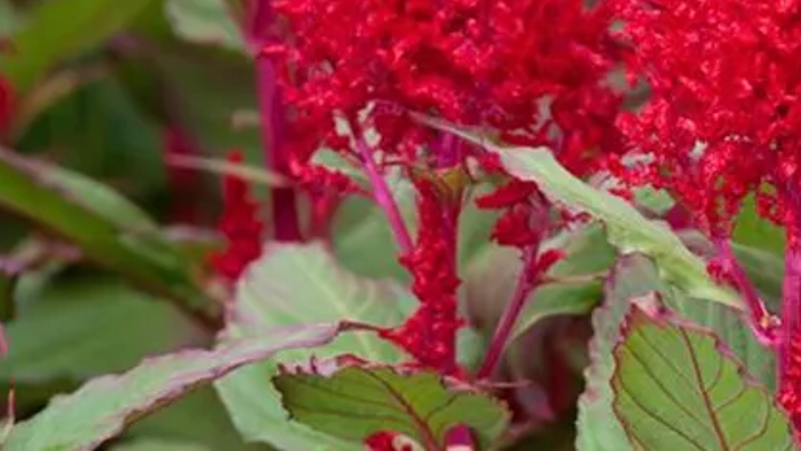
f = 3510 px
[request] What is the distance between the camera and the green leaf at pixel x=611, y=217? Tell me briefly.
[reply] Close to 57.1 cm.
